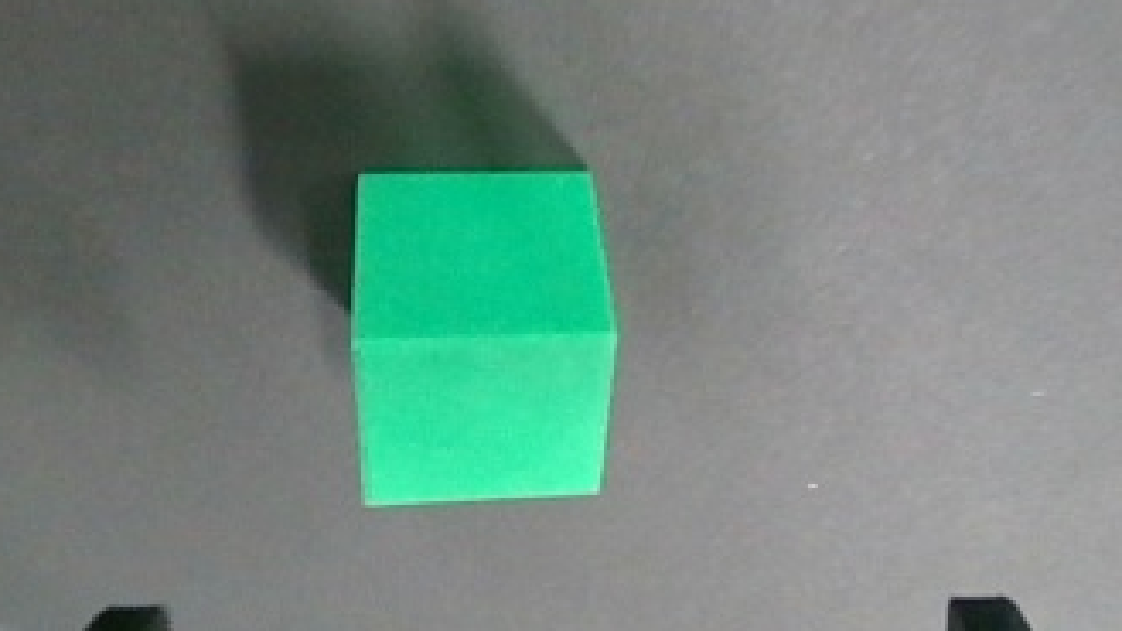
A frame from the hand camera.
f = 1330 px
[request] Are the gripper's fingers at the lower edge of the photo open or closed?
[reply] The gripper's fingers are open, with a wide gap between them.
[request] Tell me the width of the green cube near (485, 335) in the real world.
[reply] Roughly 34 mm
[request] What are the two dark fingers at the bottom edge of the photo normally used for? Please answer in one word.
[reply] Gripping
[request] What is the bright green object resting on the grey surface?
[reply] It is a plain green cube-shaped block.
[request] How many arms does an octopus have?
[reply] Eight arms
